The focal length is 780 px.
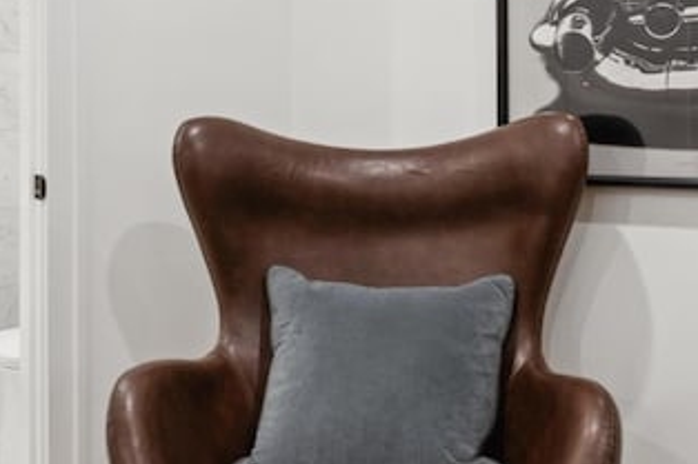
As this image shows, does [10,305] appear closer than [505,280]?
No

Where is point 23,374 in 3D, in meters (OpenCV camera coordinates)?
(-0.80, 0.35, 1.95)

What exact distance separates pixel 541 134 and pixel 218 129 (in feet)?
2.29

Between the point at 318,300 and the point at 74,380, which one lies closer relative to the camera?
the point at 318,300

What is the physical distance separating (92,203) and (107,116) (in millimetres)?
223

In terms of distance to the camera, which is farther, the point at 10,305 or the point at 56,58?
the point at 10,305

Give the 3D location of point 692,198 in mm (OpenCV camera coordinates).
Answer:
(696, -71, 1601)

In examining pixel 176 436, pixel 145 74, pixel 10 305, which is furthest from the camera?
pixel 10 305

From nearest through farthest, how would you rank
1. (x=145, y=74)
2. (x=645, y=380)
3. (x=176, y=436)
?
1. (x=176, y=436)
2. (x=645, y=380)
3. (x=145, y=74)

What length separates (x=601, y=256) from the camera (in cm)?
174

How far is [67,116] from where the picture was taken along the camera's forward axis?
186 cm

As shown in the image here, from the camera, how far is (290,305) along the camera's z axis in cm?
162

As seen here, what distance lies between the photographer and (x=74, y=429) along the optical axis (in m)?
1.97

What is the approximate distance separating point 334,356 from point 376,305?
131mm

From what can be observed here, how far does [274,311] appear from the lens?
1.65 m

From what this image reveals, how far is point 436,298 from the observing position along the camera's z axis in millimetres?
1558

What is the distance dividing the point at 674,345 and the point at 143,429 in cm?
106

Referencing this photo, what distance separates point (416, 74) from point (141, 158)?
761 mm

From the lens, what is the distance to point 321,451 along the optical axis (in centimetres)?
142

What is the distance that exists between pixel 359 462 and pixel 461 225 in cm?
56

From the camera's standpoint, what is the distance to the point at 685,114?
5.14 feet

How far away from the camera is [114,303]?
6.62 ft

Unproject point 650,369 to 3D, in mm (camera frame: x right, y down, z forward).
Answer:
(630, 284, 1689)
